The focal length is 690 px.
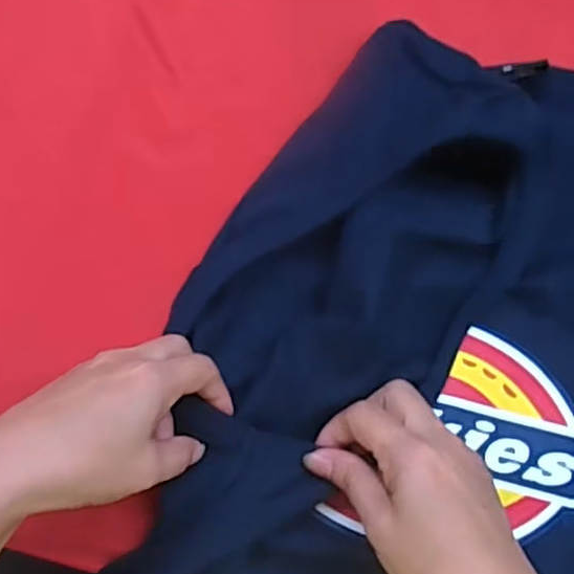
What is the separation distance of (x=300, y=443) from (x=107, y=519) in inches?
4.61

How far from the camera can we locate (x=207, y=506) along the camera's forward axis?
1.198 ft

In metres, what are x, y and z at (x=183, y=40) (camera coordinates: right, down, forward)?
(-0.066, -0.153, 0.441)

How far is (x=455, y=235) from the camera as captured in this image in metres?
0.400

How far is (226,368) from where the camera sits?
0.385m

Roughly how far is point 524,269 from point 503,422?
87 mm

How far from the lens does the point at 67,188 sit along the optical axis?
0.414m

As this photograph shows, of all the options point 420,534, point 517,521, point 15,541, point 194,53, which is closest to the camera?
point 420,534

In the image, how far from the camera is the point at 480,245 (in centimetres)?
40.3

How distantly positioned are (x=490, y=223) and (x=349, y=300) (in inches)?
3.44

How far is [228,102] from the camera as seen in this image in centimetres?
44.0

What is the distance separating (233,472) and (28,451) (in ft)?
0.413

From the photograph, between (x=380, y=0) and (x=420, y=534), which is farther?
(x=380, y=0)

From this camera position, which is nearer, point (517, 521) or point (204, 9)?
point (517, 521)

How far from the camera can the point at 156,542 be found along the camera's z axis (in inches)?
14.12

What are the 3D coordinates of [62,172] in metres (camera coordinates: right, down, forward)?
(-0.138, -0.070, 0.415)

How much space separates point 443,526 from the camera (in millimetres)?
320

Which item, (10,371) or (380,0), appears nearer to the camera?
(10,371)

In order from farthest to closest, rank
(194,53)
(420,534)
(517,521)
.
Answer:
(194,53)
(517,521)
(420,534)

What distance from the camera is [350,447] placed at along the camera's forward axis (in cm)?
37.4

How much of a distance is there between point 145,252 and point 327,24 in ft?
0.603

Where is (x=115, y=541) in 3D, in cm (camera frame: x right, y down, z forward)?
(-9.6, 14.4, 37.1)

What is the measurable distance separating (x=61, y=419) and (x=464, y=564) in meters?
0.192
